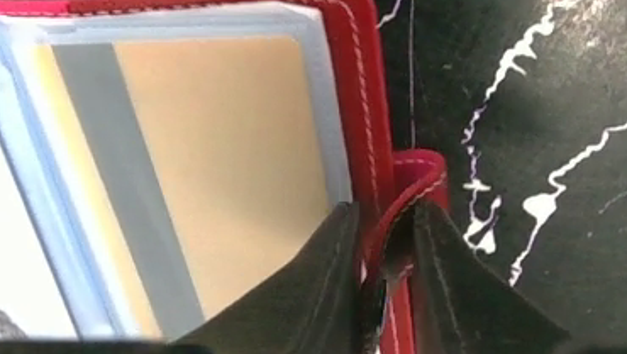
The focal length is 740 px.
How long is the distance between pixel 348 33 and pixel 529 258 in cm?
7.0

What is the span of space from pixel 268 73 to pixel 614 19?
0.068m

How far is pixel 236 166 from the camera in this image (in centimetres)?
16.3

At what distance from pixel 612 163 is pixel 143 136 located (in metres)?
0.101

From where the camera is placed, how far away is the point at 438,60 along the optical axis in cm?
14.4

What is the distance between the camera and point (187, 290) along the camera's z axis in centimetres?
18.7

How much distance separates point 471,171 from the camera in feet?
0.517

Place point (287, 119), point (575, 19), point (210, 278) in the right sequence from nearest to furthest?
point (575, 19) → point (287, 119) → point (210, 278)

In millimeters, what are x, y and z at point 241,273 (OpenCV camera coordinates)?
(-17, 23, 182)

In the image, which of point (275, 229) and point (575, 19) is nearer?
point (575, 19)

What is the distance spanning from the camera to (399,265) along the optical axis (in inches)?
6.40

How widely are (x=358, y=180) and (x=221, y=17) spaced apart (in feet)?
0.148

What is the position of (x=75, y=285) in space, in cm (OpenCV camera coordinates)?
(-5.8, 2.6, 19.1)

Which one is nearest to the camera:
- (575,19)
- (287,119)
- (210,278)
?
(575,19)

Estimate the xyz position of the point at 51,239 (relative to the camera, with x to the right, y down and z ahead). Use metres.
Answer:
(-0.062, 0.014, 0.184)

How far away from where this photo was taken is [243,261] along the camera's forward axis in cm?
17.9

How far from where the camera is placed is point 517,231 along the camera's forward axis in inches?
6.48

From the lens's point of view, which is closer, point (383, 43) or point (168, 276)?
point (383, 43)

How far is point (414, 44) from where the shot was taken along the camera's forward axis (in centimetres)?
14.3

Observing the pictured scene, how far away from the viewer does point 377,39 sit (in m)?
0.141

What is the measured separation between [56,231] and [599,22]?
5.16 inches

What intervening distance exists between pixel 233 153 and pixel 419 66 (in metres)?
0.045
